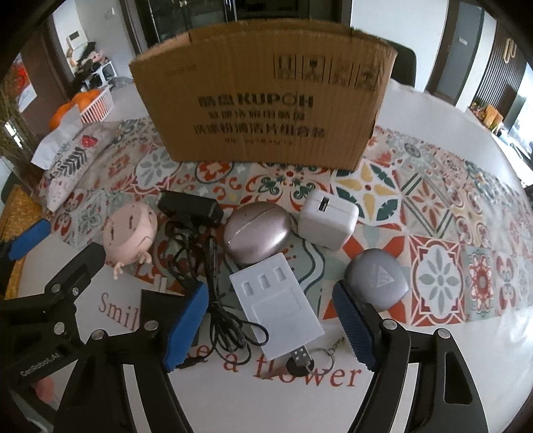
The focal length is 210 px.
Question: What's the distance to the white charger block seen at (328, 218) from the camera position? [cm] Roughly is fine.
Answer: 15 centimetres

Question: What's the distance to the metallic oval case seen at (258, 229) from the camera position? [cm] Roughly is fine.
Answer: 16 centimetres

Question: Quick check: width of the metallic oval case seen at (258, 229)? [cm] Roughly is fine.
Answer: 6 centimetres

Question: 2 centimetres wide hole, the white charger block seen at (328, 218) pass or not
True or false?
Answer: false

